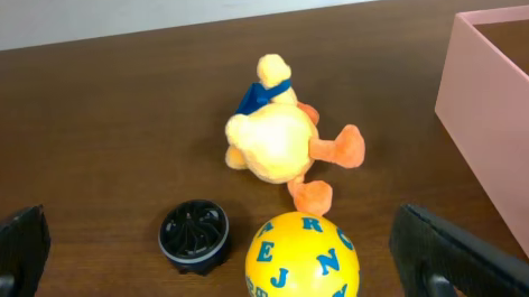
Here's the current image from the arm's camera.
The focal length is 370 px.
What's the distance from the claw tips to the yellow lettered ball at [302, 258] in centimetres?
~13.3 cm

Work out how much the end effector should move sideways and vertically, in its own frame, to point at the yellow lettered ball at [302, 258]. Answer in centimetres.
4.6 cm right, 10.1 cm down

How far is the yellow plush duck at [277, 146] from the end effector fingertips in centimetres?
~19.5 cm

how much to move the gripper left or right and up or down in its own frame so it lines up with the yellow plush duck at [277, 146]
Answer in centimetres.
4.3 cm right, 8.8 cm down

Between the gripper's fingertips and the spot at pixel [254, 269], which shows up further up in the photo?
the gripper's fingertips

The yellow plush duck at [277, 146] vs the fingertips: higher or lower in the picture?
higher

